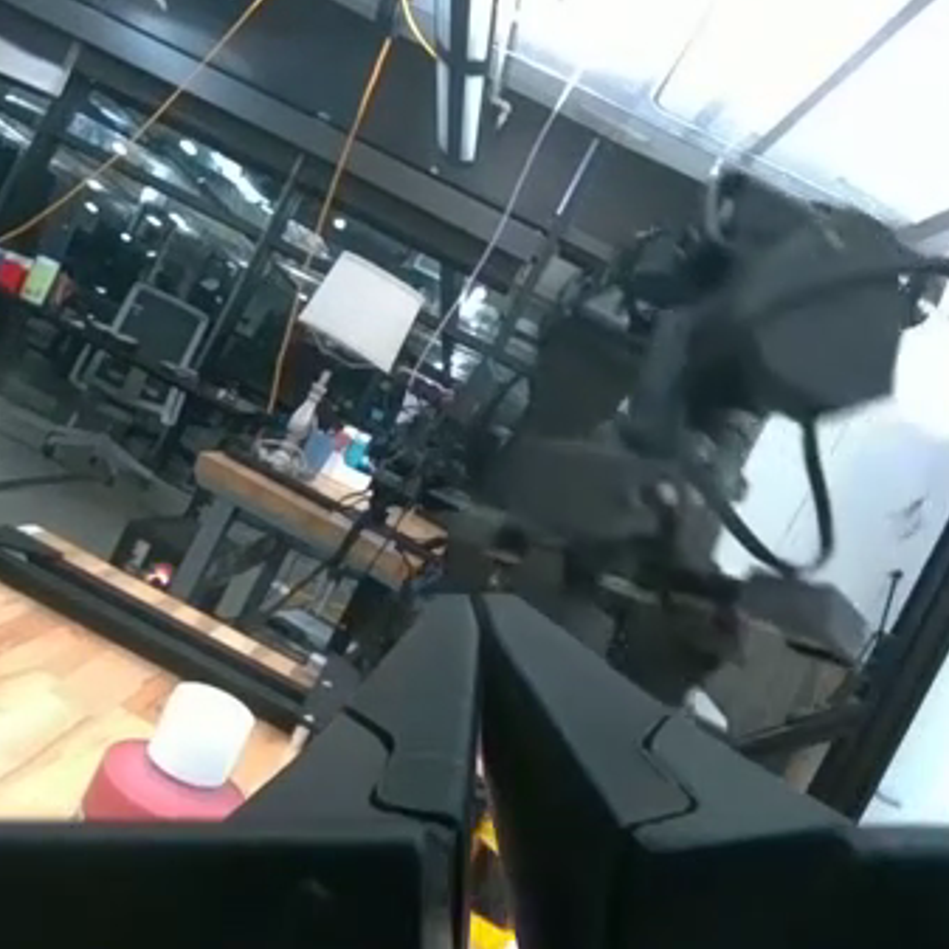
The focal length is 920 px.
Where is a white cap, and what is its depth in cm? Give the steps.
Pixel: (206, 722)
Endpoints: (183, 782), (219, 691)
Span in the image = sqrt((219 - 183)^2 + (782 - 691)^2) = 98 px
Physical span: about 2.8 cm
Distance from the camera = focal length * physical span / span in the image = 920 * 2.8 / 98 = 26.3 cm
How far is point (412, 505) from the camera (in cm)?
208.8
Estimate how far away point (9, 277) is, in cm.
361.4
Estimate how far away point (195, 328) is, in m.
3.69
